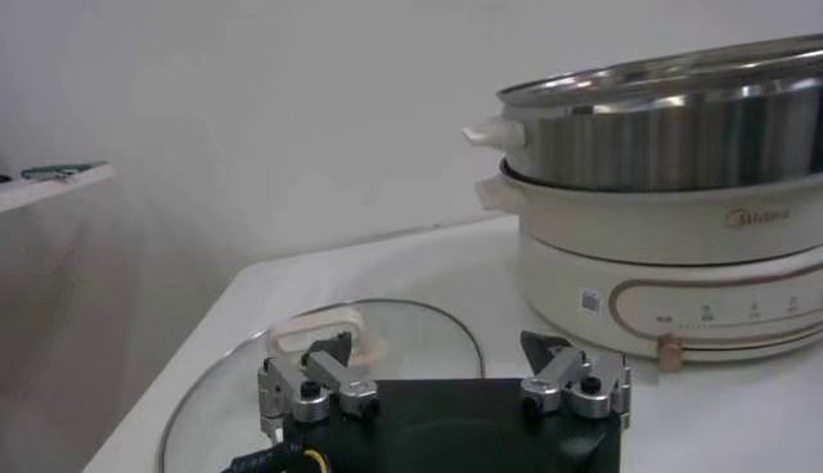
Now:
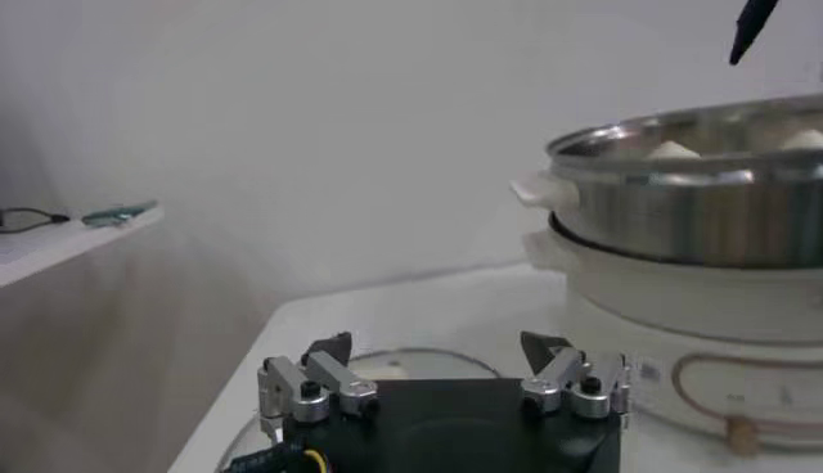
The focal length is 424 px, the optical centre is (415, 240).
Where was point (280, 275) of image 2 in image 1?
[242, 237]
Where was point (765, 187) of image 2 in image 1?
[696, 109]
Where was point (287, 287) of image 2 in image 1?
[249, 249]
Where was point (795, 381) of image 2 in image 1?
[717, 299]
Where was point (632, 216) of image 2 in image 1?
[573, 149]
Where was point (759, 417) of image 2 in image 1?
[686, 336]
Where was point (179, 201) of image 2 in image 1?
[132, 160]
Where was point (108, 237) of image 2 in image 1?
[52, 191]
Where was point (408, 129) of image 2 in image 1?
[368, 85]
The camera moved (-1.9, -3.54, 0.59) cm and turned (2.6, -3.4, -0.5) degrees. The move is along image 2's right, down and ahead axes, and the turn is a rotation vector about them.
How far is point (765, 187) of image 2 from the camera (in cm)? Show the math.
Match in image 1: (696, 109)
Lens distortion: small
Without the rotation = (696, 109) rotated by (-2.6, 3.4, 0.5) degrees = (731, 127)
Disparity in y = 127 - 187 = -60 px
Pixels from centre = 127 - 240 = -113 px
Depth = (focal length * move down - pixels from centre * move ahead) / disparity = (424 * (-3.54) - (-113) * 0.59) / (-60) = (-1500.96 - (-66.67)) / (-60) = -1434.29 / (-60) = 23.9 cm
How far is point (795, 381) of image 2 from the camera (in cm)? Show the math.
Match in image 1: (717, 299)
Lens distortion: small
Without the rotation = (717, 299) rotated by (-2.6, 3.4, 0.5) degrees = (759, 325)
Disparity in y = 325 - 381 = -56 px
Pixels from centre = 325 - 240 = 85 px
Depth = (focal length * move down - pixels from centre * move ahead) / disparity = (424 * (-3.54) - 85 * 0.59) / (-56) = (-1500.96 - 50.15) / (-56) = -1551.11 / (-56) = 27.7 cm
